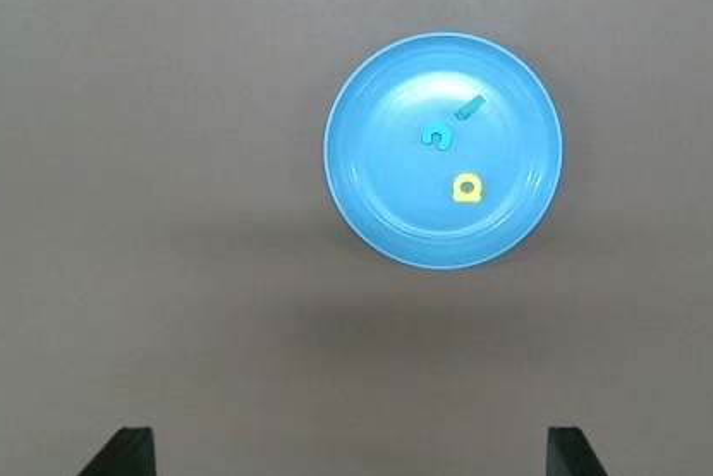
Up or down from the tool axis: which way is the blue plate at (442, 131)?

up

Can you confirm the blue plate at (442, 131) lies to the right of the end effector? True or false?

true

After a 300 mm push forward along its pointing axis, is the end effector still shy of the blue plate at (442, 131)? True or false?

true

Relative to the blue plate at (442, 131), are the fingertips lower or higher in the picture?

lower

